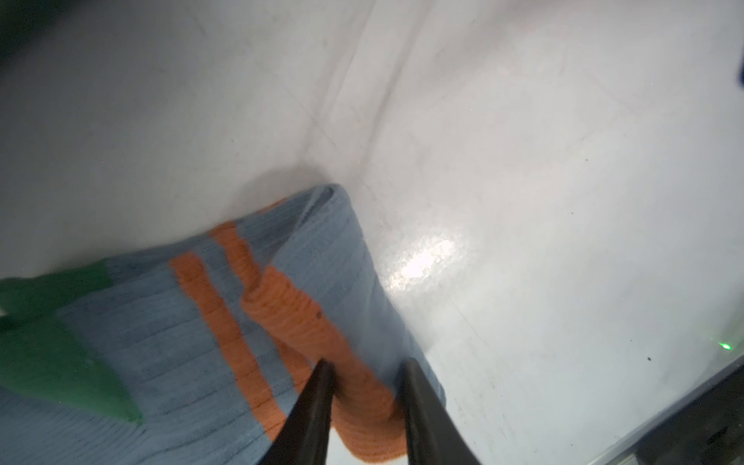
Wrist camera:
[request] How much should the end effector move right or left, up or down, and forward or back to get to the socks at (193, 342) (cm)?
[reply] Left: 6.3 centimetres, up: 0.9 centimetres, forward: 0.7 centimetres.
